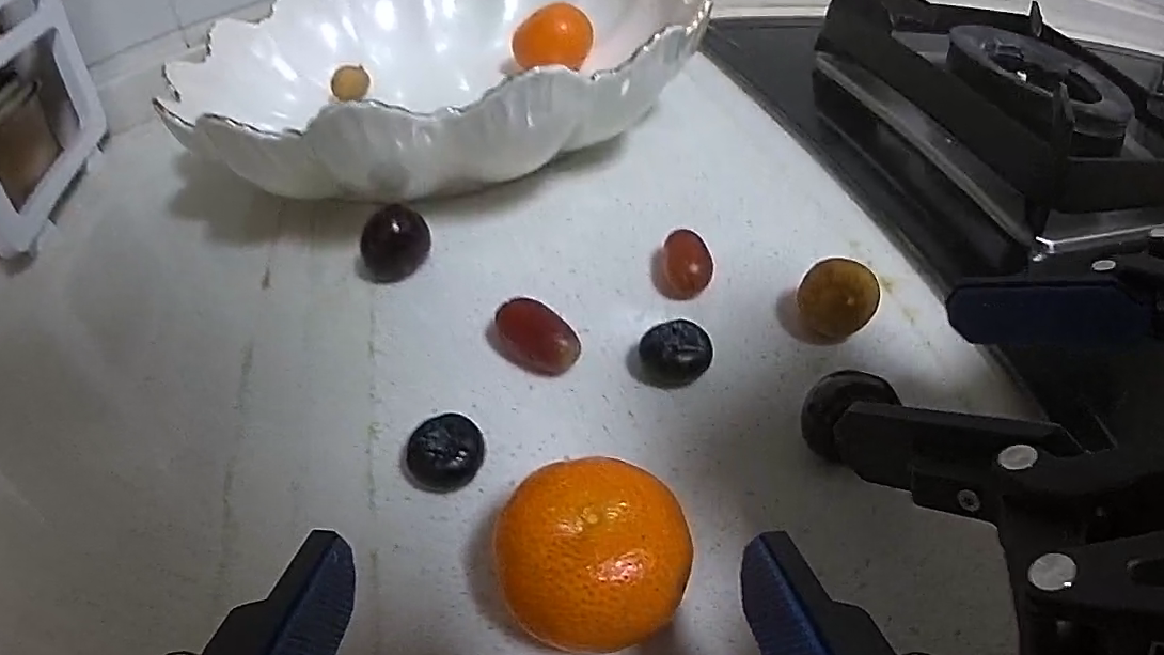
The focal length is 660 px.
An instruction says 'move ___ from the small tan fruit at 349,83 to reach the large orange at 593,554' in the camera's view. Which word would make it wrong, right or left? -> left
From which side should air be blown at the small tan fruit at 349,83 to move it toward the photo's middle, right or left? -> left
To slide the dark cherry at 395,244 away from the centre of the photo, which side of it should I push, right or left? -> right
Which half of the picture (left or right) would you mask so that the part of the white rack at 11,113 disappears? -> left
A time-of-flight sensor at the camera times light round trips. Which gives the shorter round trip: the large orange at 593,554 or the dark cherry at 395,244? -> the large orange
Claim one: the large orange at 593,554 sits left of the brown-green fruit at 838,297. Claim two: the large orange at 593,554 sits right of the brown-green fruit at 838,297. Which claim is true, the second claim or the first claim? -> the first claim
